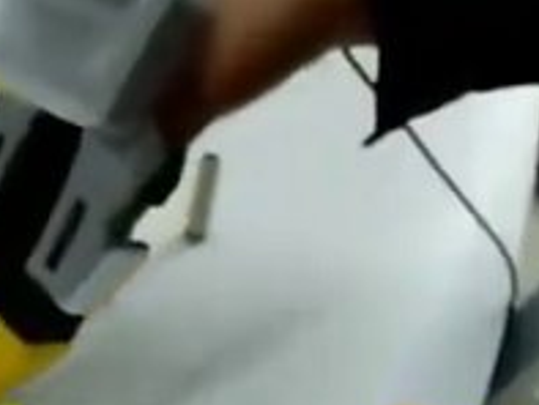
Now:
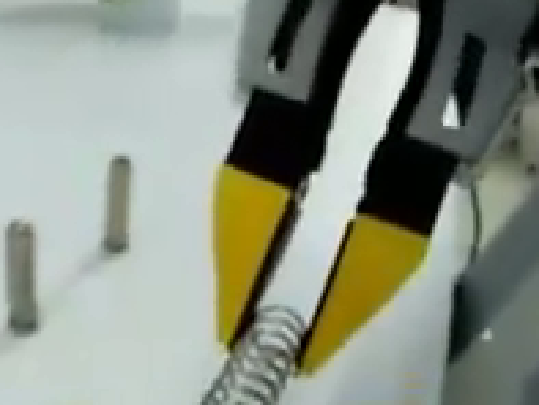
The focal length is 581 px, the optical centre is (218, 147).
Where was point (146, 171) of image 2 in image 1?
[231, 169]
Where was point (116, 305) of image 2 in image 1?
[188, 288]
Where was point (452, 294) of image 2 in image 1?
[506, 320]
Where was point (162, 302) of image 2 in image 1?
[232, 292]
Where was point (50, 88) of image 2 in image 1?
hidden
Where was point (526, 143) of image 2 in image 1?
out of view
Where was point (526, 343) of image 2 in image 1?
out of view
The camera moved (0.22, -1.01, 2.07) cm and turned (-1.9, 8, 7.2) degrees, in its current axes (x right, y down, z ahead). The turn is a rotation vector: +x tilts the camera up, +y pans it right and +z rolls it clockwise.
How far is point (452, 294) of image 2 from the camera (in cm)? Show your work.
Same point in image 1: (506, 320)
Lens distortion: too large to triangulate
Depth ≈ 34.7 cm
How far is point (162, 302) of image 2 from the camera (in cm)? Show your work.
Same point in image 1: (232, 292)
Lens distortion: small
Without the rotation = (232, 292) rotated by (1.9, -8, -7.2) degrees = (168, 274)
Shift in y = 274 − 302 = -28 px
Pixels from centre = 274 − 147 = 127 px
Depth = (focal length × move down − pixels from centre × move ahead) / shift = (581 × (-1.01) − 127 × 2.07) / (-28) = (-586.81 − 262.89) / (-28) = -849.7 / (-28) = 30.3 cm
